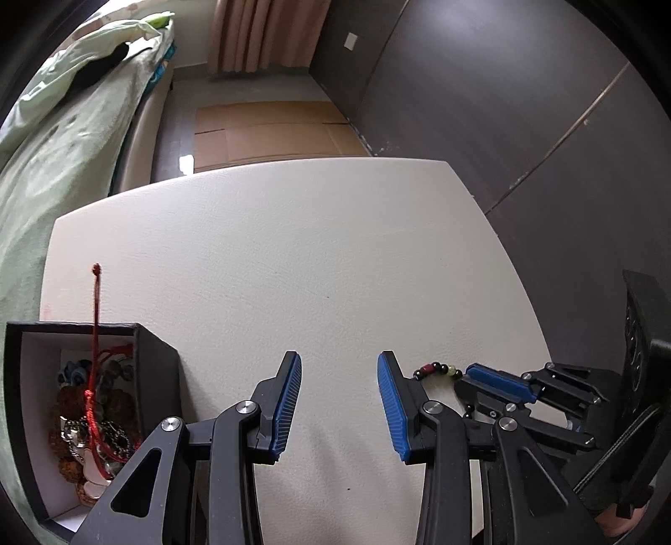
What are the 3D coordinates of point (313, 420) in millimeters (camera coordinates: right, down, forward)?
(-14, 73, 135)

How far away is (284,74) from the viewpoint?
110.2cm

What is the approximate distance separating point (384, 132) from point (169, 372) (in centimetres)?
99.8

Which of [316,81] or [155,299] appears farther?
[316,81]

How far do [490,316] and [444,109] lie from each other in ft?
2.24

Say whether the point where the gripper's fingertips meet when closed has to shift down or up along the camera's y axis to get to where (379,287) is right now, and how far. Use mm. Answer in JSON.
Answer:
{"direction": "up", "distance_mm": 38}

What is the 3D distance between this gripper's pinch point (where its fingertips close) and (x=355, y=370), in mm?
29

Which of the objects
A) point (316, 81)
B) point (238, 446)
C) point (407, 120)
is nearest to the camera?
point (238, 446)

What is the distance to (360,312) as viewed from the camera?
0.17 m

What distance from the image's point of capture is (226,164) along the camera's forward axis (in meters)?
0.74

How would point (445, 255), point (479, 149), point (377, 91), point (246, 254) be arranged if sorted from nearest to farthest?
1. point (246, 254)
2. point (445, 255)
3. point (479, 149)
4. point (377, 91)

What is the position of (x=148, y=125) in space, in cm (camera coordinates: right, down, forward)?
(-53.7, -47.2, 47.0)

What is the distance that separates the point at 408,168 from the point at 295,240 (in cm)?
15.8

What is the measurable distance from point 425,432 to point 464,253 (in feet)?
0.64

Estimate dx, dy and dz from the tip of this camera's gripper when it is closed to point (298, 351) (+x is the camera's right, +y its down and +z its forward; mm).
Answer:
(-22, 1, 17)

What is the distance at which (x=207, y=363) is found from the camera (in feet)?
0.43

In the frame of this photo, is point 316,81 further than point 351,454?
Yes

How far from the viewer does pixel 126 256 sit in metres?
0.13

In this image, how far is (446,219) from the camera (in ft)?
0.75

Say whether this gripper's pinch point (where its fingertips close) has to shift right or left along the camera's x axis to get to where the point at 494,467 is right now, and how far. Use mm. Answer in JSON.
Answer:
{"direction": "right", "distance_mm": 44}

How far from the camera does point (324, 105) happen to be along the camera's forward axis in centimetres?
103.1

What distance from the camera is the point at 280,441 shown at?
7.2 centimetres

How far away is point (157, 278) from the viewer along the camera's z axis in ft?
0.45

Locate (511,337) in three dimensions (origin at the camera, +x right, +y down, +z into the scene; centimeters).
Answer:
(16.0, 4.2, 19.7)

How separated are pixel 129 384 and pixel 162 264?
8.0 cm

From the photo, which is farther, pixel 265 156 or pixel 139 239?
pixel 265 156

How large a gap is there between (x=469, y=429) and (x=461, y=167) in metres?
0.73
